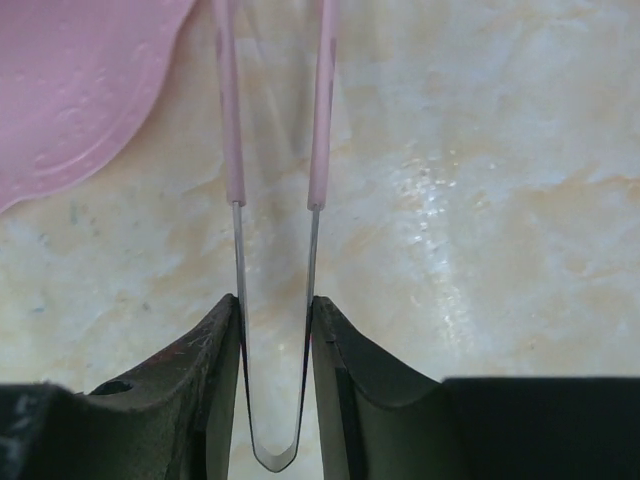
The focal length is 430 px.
The spot at [35, 54] appears at a camera distance of 17 cm.
The distance between the lens and the spot at [465, 374] is 20 cm.
Of the spot at [22, 126] and the spot at [329, 398], the one sitting further away is the spot at [22, 126].
From where the picture was taken, the spot at [230, 251] is about 19 cm away.
